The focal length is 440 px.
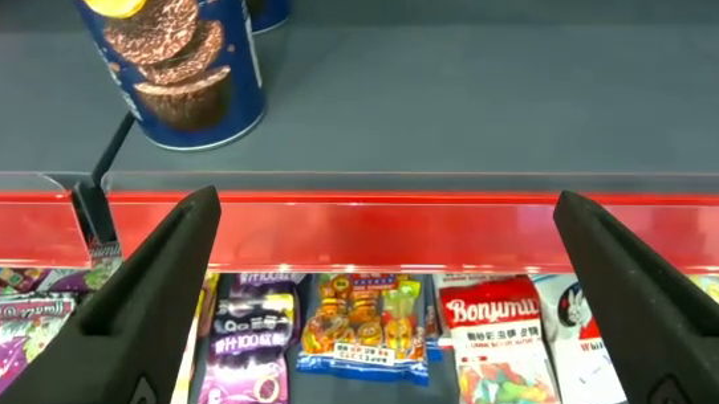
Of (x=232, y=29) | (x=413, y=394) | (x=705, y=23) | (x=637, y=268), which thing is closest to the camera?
(x=637, y=268)

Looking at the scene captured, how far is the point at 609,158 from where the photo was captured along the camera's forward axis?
0.646ft

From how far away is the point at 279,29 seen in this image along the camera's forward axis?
0.942 ft

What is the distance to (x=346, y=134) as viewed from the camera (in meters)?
0.213

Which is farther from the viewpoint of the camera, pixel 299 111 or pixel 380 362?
pixel 380 362

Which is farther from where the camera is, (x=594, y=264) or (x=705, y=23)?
(x=705, y=23)

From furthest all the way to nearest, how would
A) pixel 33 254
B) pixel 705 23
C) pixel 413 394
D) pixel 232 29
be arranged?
pixel 413 394, pixel 705 23, pixel 33 254, pixel 232 29

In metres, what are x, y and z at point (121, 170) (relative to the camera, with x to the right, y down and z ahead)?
(-0.112, -0.015, 0.203)

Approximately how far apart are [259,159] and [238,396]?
406 millimetres

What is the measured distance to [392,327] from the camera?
537 millimetres

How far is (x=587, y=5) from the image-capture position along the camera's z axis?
299 millimetres

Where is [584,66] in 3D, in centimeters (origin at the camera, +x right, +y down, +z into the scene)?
(12.7, -7.6, 25.0)

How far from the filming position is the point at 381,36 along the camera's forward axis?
0.278 m

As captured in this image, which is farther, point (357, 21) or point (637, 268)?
point (357, 21)

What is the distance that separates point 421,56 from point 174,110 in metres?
0.144

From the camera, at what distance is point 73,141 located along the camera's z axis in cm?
21.9

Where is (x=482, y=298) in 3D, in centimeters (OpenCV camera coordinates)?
(15.6, 12.4, 54.8)

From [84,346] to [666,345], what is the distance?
104 millimetres

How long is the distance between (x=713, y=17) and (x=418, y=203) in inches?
9.85

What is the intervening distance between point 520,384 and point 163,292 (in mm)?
519

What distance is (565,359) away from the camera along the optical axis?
0.520 m

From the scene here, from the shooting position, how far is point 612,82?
0.238 metres

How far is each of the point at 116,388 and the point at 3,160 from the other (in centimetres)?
20.0
